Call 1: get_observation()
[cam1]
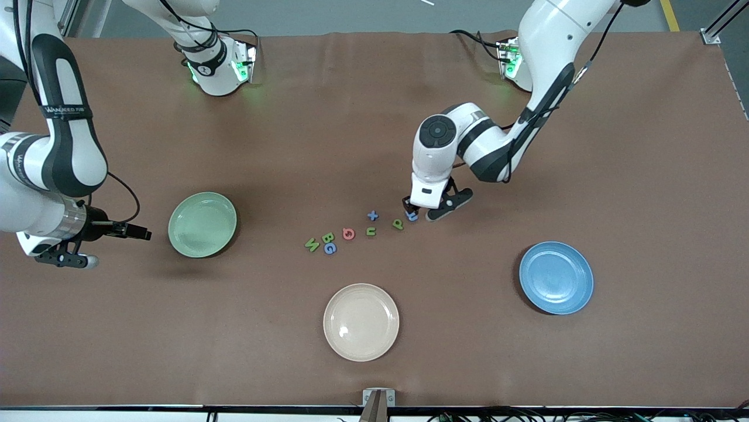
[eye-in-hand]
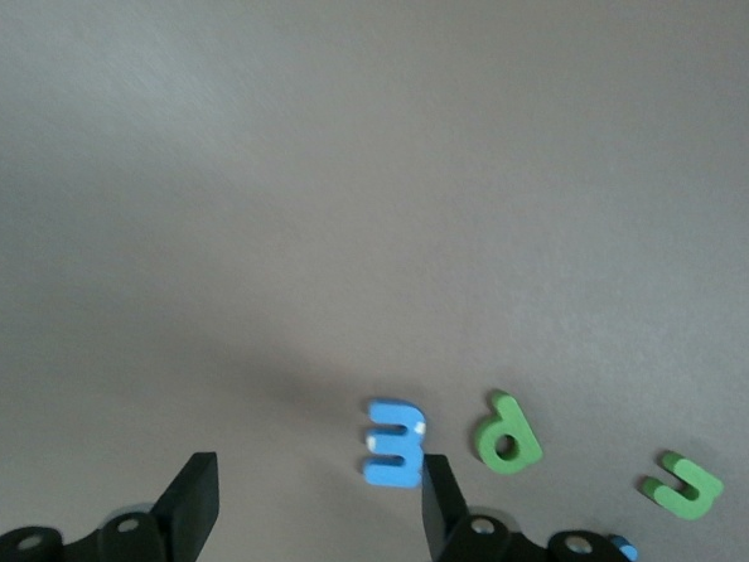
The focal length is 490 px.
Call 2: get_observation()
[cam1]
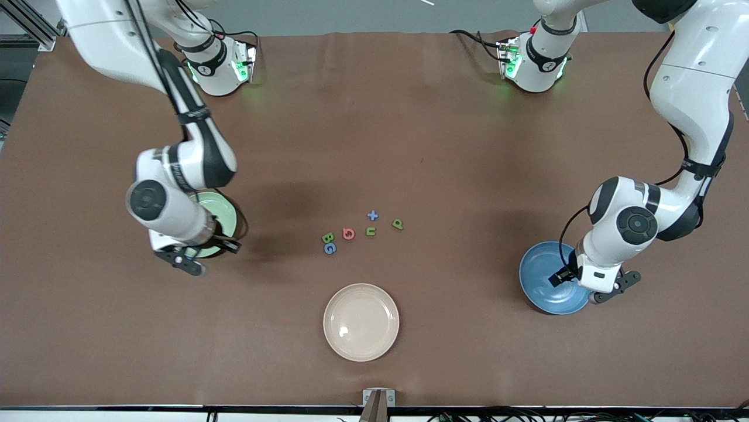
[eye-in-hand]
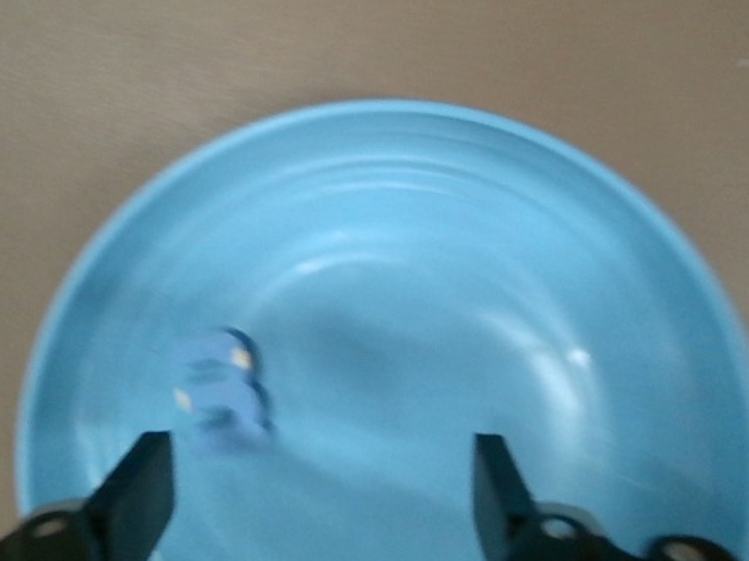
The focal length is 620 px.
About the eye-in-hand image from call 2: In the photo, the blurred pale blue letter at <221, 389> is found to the left of the gripper.
